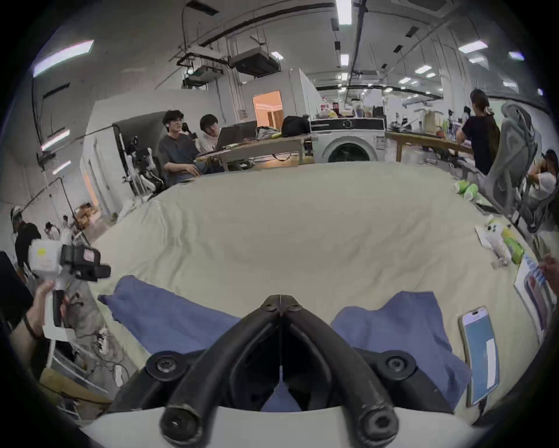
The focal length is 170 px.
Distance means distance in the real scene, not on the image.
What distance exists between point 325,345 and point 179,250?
0.423 meters

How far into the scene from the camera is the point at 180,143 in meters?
1.334

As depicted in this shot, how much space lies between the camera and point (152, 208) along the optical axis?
764 mm

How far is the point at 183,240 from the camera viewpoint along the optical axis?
419 mm

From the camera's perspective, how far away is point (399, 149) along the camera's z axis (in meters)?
1.003

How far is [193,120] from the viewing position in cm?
422.9

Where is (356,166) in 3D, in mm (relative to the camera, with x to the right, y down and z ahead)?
(418, -313, 802)

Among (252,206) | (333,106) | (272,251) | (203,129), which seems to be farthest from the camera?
(203,129)

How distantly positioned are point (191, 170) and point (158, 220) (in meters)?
0.929

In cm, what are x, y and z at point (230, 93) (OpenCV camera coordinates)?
(-176.5, -469.0, 459.3)

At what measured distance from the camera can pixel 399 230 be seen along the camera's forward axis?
1.000 ft

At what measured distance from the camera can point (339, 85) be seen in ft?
17.468

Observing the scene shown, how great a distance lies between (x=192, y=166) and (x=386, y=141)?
1.669 metres

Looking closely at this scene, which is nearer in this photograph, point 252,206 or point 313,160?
point 252,206

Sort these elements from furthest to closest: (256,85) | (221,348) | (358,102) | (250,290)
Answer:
1. (256,85)
2. (358,102)
3. (250,290)
4. (221,348)

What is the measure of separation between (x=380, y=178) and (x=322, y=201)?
13.27 inches

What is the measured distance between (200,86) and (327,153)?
629.3 centimetres

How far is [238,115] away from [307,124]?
535.9cm

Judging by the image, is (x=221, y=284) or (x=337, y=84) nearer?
(x=221, y=284)

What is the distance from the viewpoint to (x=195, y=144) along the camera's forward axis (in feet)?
4.858

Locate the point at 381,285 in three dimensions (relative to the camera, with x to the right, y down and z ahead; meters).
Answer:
(0.157, 0.093, 0.213)

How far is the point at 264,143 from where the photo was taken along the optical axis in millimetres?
1116
